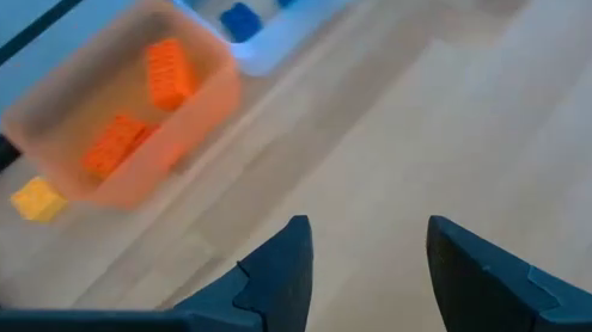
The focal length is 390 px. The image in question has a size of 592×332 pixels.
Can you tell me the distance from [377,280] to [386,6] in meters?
0.30

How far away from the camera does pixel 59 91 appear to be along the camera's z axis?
1.281 ft

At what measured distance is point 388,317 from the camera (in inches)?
12.71

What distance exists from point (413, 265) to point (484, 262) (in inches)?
10.95

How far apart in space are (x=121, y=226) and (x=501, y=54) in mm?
425

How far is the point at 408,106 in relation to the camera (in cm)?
38.9

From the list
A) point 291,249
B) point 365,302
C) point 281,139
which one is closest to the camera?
point 291,249

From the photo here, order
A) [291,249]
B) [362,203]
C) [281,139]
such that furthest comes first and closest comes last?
[281,139] > [362,203] > [291,249]

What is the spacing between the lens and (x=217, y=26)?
446mm

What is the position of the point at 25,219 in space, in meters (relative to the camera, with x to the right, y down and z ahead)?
(-0.261, 0.052, 0.396)

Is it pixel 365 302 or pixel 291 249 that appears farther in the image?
pixel 365 302

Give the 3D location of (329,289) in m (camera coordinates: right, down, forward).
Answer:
(0.030, 0.109, 0.337)

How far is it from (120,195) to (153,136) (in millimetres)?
62

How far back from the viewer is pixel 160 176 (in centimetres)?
38.7

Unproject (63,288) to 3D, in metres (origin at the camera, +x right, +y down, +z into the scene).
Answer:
(-0.210, 0.112, 0.368)

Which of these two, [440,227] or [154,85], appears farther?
[154,85]

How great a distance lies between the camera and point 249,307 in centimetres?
6.1

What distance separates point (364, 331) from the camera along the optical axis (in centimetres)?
32.1

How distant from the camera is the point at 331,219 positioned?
0.36 metres

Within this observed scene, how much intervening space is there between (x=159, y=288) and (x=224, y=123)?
16.9 centimetres

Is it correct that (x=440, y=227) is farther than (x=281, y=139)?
No

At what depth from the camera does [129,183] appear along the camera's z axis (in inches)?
13.84

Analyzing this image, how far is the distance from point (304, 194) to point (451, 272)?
0.965ft
